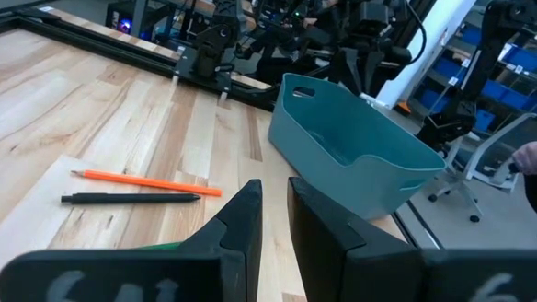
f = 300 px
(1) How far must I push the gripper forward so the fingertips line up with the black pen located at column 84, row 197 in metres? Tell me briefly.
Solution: 0.164 metres or so.
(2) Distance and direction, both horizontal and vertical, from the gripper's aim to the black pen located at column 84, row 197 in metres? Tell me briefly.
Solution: Jog 0.174 metres to the left and 0.102 metres down.
